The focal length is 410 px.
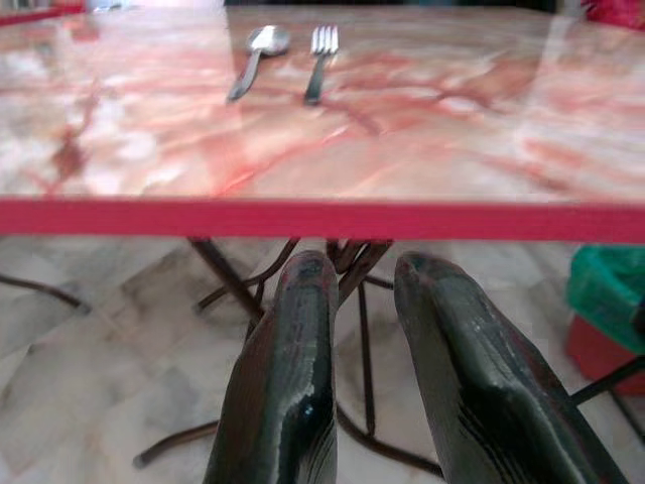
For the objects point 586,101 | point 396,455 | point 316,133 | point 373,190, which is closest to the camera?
point 373,190

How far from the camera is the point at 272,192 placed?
0.178 m

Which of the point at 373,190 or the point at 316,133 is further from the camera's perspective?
the point at 316,133

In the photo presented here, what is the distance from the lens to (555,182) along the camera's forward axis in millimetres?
189

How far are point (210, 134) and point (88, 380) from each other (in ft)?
3.416

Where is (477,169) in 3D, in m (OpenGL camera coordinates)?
(0.075, 0.034, -0.197)

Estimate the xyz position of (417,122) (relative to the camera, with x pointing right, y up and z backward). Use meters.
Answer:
(0.058, 0.072, -0.248)

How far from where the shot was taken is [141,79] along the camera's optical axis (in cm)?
33.2

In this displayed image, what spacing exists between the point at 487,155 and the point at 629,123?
121mm

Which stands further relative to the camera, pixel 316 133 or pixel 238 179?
pixel 316 133

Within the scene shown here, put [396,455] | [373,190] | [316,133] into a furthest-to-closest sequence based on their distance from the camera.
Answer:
[396,455]
[316,133]
[373,190]

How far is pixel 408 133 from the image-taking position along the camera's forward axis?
0.233 meters

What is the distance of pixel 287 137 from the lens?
8.92 inches

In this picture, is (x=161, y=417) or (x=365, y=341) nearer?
(x=161, y=417)

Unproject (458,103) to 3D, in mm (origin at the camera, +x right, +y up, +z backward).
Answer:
(93, 95, -279)

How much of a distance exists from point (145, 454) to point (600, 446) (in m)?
0.934

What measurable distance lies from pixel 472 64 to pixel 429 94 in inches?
4.78

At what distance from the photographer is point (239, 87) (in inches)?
11.76

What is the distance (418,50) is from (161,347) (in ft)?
3.388

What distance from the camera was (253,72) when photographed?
324 mm

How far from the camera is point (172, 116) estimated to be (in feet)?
0.839

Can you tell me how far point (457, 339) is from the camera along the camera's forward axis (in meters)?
0.064
